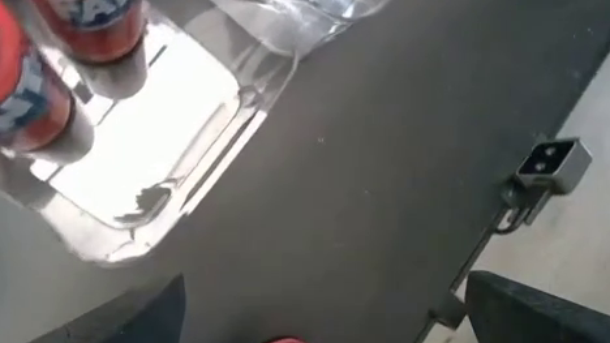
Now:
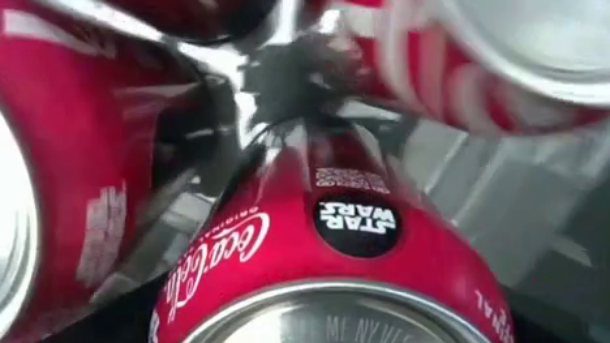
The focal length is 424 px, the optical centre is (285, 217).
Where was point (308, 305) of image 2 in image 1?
out of view
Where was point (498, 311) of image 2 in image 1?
on the gripper
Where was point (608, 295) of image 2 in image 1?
[388, 54]
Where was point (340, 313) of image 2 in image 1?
out of view
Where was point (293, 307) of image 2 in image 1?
out of view
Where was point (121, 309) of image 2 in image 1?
on the gripper
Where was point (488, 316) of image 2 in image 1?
on the gripper
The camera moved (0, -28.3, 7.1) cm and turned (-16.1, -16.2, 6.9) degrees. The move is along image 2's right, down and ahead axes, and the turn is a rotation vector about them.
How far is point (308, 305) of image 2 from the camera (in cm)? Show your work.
Match in image 1: out of view, so can't triangulate
Depth by eye ≈ 5.1 cm
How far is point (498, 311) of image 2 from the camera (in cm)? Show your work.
Match in image 1: it moves with the camera, so can't triangulate
Depth by eye ≈ 6.1 cm
